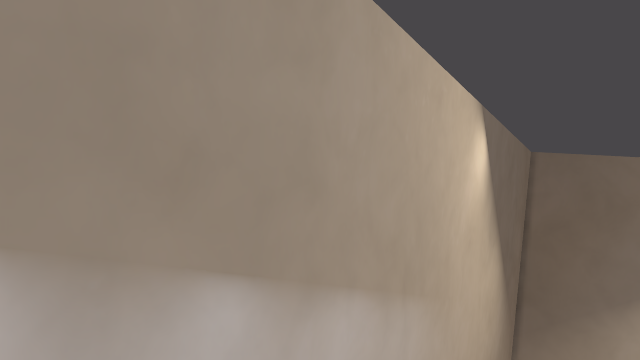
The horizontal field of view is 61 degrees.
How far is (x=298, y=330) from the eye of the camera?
3.026 feet

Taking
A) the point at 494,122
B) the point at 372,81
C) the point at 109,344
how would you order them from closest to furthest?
the point at 109,344
the point at 372,81
the point at 494,122

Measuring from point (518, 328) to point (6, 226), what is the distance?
3069mm

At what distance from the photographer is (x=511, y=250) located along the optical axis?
9.185 feet

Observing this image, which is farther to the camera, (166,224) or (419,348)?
(419,348)

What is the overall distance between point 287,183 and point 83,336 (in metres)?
0.39

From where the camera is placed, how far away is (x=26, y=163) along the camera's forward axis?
47.7cm

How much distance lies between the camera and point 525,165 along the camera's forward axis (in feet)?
9.80

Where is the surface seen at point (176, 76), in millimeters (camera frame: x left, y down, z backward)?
(165, -119, -627)

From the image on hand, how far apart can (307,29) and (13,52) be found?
0.49 metres

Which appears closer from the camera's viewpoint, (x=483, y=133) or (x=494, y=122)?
(x=483, y=133)

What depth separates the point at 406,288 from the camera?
1.40 metres

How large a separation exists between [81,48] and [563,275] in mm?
3003

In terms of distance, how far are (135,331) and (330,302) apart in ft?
1.57

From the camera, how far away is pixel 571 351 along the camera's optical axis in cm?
294.8

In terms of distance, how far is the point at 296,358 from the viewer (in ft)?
3.03

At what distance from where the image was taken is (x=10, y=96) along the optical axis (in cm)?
46.0

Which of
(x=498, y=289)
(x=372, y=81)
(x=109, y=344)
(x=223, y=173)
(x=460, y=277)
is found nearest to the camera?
(x=109, y=344)

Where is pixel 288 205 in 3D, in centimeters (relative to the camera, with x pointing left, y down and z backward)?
(5.0, 4.0, -86.3)

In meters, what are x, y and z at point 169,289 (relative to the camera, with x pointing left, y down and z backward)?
(0.177, 0.129, -0.644)

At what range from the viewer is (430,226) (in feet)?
5.04

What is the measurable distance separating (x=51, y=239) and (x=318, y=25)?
56.0 cm

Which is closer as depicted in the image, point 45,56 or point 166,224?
point 45,56
